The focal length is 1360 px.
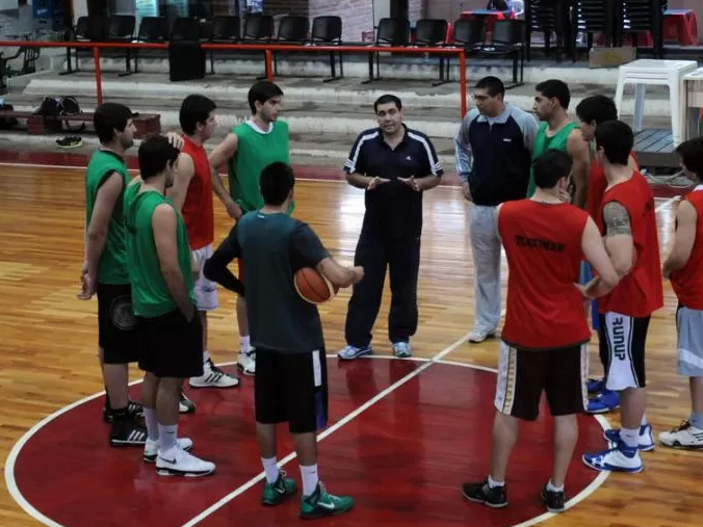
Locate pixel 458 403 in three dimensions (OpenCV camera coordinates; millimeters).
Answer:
(606, 798, 7716)

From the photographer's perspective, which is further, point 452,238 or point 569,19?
point 569,19

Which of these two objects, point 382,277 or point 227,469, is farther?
point 382,277

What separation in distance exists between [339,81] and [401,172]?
10995 millimetres

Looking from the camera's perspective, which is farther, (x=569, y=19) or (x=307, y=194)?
(x=569, y=19)

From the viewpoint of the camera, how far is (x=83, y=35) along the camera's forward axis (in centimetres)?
2131

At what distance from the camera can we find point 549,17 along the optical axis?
733 inches

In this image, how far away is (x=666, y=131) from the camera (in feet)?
49.1

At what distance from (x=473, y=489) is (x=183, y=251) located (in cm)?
178

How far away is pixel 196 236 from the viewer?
7.87 metres

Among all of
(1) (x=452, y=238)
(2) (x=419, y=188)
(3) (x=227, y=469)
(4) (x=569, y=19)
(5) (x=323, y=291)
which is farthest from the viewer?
(4) (x=569, y=19)

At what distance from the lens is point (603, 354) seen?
6930 millimetres

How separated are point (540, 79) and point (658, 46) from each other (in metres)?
1.60

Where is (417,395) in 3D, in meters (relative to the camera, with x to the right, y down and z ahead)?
(0.38, 0.77, 7.88)

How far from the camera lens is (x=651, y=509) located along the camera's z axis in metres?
6.21

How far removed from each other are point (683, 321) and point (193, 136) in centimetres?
284

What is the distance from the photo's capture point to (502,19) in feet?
62.7

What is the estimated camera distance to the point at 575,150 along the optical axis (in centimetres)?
742

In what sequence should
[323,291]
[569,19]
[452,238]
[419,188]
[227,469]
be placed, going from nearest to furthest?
[323,291] < [227,469] < [419,188] < [452,238] < [569,19]

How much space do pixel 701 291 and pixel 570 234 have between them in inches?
48.1

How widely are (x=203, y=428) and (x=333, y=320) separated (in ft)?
7.19

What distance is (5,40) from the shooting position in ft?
74.4

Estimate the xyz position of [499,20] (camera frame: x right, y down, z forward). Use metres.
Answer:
(2.00, -3.29, 18.39)
